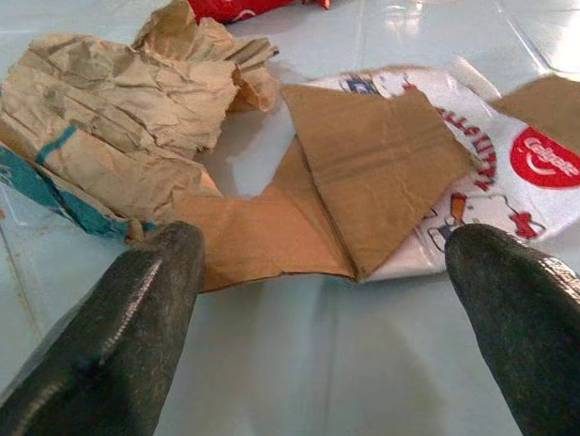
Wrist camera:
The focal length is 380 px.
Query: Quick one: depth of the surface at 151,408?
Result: 68 mm.
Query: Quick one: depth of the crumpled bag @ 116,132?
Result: 163 mm.
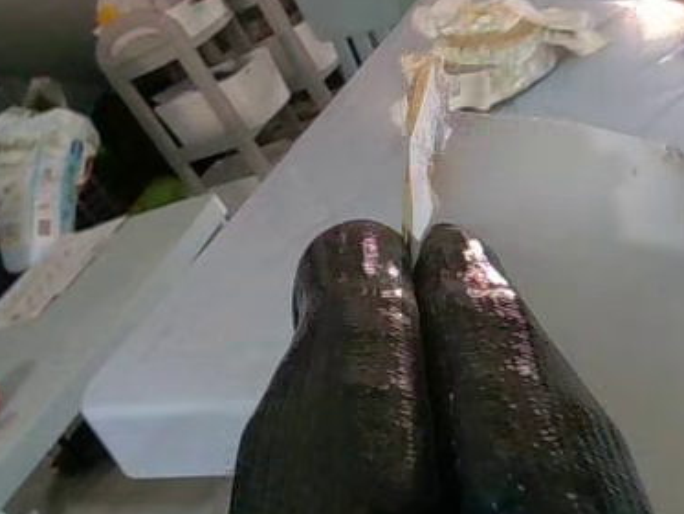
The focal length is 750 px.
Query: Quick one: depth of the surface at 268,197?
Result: 454 mm.
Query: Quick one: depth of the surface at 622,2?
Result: 439 mm.
